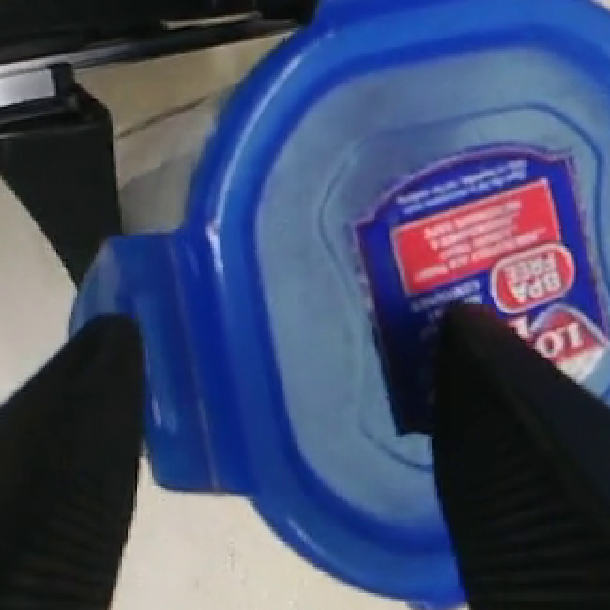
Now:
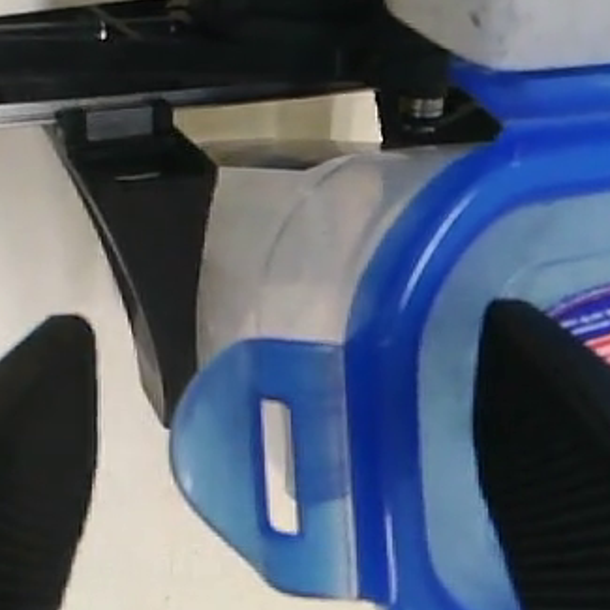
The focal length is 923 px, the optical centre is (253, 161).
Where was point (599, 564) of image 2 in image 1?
on the gripper
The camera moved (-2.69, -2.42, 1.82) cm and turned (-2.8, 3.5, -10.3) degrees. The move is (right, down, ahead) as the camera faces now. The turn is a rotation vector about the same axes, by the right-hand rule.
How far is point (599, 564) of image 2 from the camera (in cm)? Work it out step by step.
Same point in image 1: it moves with the camera, so can't triangulate
Depth ≈ 8.0 cm
